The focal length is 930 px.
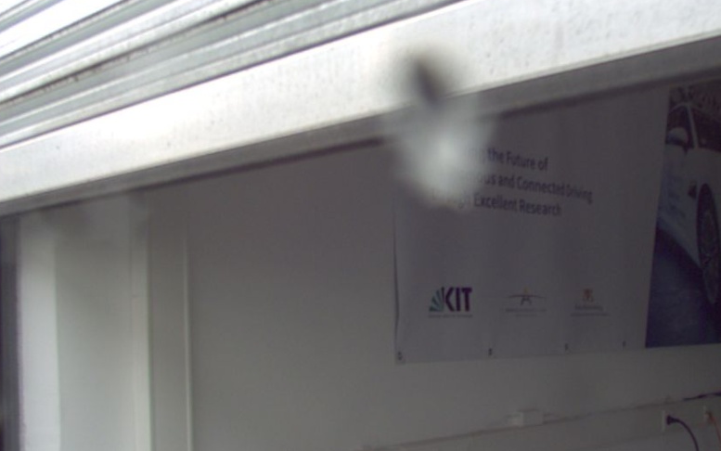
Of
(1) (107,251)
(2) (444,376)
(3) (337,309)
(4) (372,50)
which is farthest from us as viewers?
(2) (444,376)

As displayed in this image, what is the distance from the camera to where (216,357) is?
2.37 meters

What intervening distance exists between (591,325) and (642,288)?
45 centimetres

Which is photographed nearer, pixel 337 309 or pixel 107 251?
pixel 107 251

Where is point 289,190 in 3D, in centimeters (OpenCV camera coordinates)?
(-10, -5, 133)

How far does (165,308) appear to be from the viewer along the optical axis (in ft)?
7.06

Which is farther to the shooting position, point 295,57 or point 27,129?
point 27,129

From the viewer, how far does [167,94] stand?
1615mm

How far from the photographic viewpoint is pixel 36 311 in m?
2.13

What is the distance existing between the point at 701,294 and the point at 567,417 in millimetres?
1302

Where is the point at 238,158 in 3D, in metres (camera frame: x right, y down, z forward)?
(-0.20, -0.10, 1.50)

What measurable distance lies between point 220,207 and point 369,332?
0.80 metres

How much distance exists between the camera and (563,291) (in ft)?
11.8

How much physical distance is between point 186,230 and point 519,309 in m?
1.54

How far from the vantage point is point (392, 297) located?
2935 mm

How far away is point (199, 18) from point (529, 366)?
2.25 meters

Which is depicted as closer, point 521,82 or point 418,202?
point 521,82

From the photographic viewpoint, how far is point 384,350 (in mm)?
2867

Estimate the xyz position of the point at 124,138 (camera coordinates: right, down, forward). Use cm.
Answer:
(-41, -14, 163)

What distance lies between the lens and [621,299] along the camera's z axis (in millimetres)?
3934

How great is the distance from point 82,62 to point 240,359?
40.9 inches

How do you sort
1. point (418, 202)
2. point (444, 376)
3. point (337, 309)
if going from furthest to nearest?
point (444, 376) → point (337, 309) → point (418, 202)

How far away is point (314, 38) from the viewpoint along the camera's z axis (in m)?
1.35
